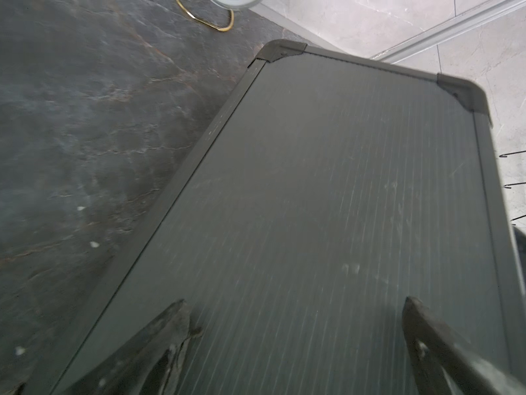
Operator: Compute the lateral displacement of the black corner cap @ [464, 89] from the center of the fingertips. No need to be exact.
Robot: Right 14 centimetres.
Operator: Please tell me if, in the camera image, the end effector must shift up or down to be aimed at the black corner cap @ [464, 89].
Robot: Up.
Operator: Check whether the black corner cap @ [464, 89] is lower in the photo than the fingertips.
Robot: No.
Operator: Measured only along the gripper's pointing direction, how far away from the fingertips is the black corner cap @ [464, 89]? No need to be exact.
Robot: 13 centimetres.
